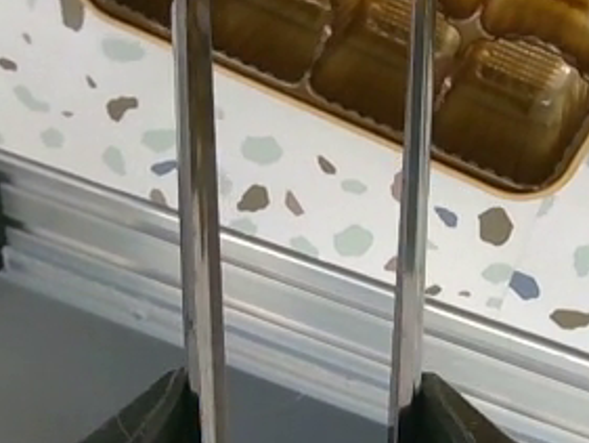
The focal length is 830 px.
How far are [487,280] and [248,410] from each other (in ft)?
0.577

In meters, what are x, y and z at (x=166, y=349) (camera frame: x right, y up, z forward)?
(-0.072, -0.073, 0.465)

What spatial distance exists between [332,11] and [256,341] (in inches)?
8.28

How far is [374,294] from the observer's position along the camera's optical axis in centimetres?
39.0

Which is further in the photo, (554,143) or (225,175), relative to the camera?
(225,175)

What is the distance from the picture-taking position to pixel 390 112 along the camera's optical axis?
0.280 meters

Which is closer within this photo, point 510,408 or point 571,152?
point 571,152

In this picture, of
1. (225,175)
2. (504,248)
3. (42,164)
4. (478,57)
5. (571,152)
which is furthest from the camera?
(42,164)

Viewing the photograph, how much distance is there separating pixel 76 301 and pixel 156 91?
6.20 inches

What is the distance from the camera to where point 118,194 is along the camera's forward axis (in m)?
0.416

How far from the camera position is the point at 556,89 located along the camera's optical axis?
0.922 ft

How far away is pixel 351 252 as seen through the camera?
38.2cm

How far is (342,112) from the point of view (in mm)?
277

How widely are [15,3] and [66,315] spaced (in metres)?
0.187

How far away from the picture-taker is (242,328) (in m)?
0.434

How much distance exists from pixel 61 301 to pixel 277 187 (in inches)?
6.83

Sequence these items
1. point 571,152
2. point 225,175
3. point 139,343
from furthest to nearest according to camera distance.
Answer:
point 139,343 → point 225,175 → point 571,152

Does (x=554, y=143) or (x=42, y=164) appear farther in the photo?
(x=42, y=164)

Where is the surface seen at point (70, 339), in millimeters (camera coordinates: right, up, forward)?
(-135, -71, 494)

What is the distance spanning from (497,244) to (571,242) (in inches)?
1.19

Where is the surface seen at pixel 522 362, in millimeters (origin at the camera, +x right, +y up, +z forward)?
(106, -66, 378)

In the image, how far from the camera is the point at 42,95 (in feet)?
1.305

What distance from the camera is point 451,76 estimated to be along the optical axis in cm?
28.5
